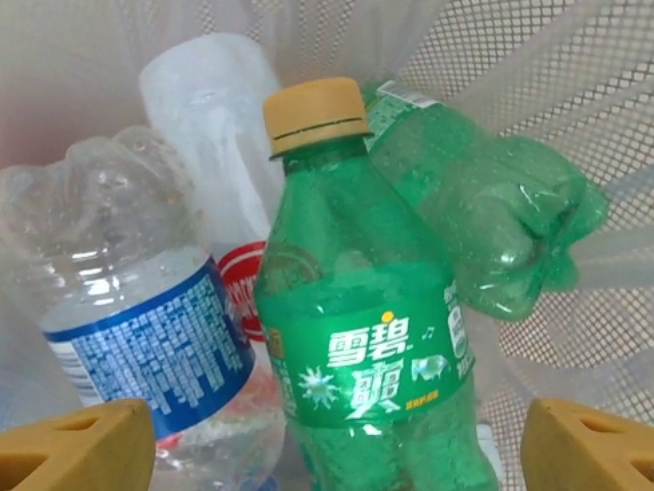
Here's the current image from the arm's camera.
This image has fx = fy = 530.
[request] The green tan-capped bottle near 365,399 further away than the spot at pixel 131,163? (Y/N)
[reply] N
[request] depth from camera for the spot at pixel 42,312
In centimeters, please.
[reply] 15
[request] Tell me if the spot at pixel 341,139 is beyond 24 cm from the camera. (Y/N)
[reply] N
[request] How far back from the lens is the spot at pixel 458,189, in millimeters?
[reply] 176
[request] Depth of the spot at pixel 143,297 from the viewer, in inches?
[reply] 6
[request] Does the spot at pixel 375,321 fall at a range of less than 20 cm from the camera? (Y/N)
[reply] Y
